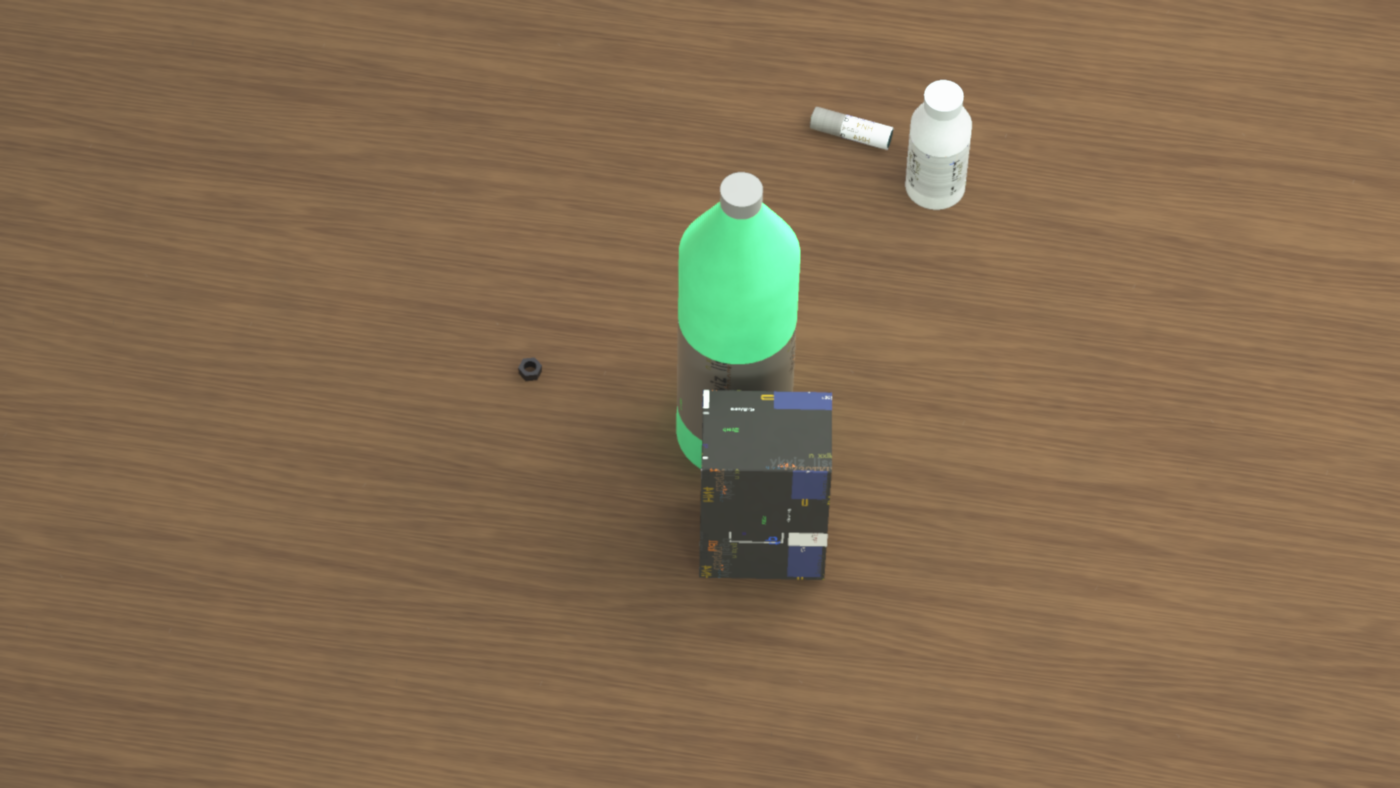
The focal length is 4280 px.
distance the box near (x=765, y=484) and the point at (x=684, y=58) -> 0.52m
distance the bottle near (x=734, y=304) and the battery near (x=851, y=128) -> 0.40m
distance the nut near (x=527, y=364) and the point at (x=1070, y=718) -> 0.51m
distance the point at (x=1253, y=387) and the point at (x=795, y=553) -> 0.40m
